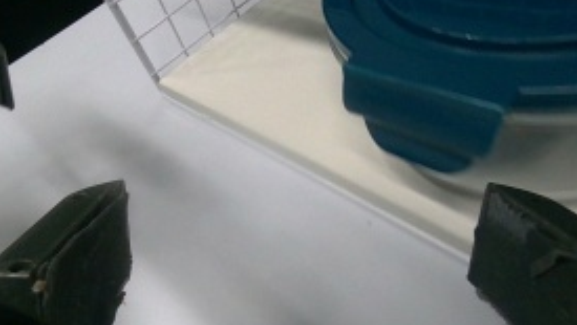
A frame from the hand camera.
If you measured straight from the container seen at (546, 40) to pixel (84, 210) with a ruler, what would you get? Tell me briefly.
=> The real-world distance between the container seen at (546, 40) and pixel (84, 210) is approximately 127 millimeters.
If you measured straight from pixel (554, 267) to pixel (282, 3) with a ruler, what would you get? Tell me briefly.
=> The real-world distance between pixel (554, 267) and pixel (282, 3) is approximately 295 millimeters.
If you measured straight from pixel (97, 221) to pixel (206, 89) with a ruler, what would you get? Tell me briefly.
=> The real-world distance between pixel (97, 221) and pixel (206, 89) is approximately 218 millimeters.
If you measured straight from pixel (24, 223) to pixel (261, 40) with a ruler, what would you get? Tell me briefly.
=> The real-world distance between pixel (24, 223) and pixel (261, 40) is approximately 188 millimeters.
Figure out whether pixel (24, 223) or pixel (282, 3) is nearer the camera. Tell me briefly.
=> In the depth comparison of pixel (282, 3) and pixel (24, 223), the closer one is pixel (24, 223).
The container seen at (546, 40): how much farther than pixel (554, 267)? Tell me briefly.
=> From the viewpoint, the container seen at (546, 40) is farther than pixel (554, 267) by approximately 59 millimeters.
